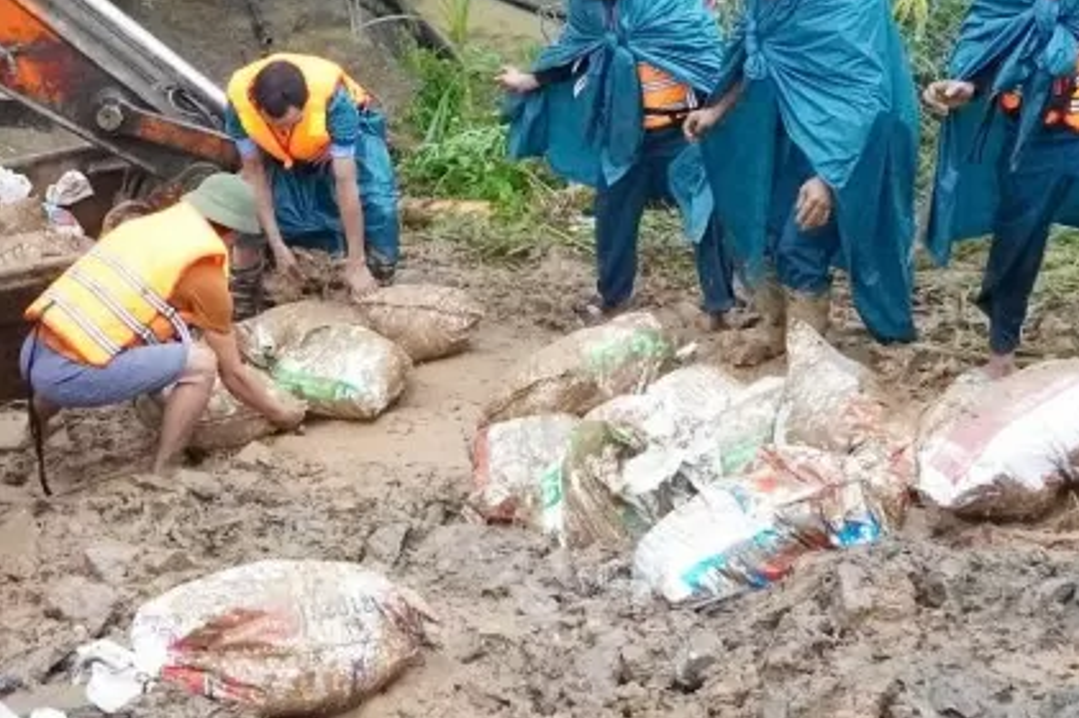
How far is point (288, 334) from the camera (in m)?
7.164
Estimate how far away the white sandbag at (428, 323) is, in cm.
718.4
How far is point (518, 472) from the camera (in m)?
5.887
